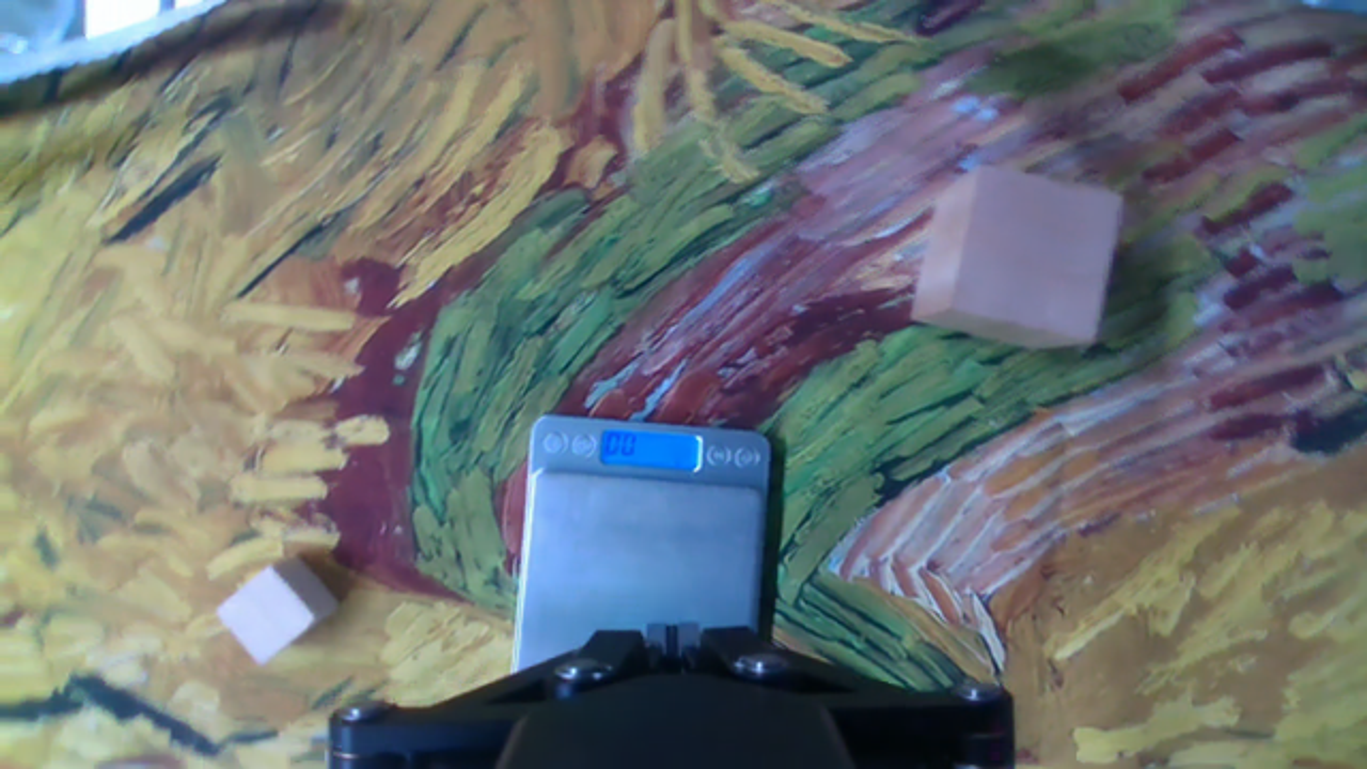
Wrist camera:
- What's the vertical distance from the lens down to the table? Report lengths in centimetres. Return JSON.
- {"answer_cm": 43.3}
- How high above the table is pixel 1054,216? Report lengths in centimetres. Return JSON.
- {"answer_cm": 5.9}
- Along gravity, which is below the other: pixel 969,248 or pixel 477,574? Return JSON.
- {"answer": "pixel 477,574"}
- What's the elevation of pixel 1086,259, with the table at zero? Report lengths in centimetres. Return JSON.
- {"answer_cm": 5.9}
